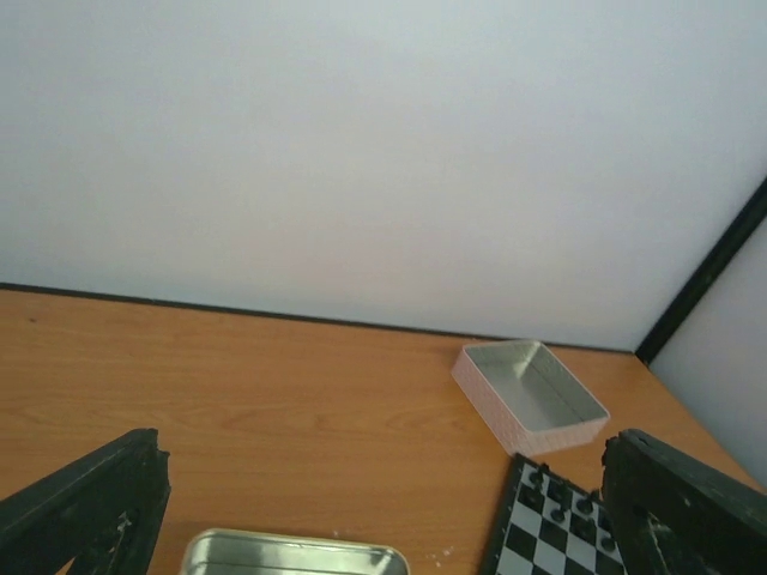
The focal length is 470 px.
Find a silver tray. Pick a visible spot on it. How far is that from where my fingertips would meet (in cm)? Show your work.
Where the fingertips would meet: at (386, 460), depth ≈ 9.5 cm
Silver tray: at (219, 551), depth ≈ 38.7 cm
Ahead = object depth − fingertip depth = 38.7 − 9.5 = 29.2 cm
Right of the fingertips ≈ -13.5 cm
Down from the fingertips ≈ 18.4 cm
Distance = √(ahead² + right² + down²) = √(29.2² + (-13.5)² + 18.4²) = 37.1 cm
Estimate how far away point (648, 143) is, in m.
0.719
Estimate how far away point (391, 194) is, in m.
0.681
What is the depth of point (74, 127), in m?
0.549
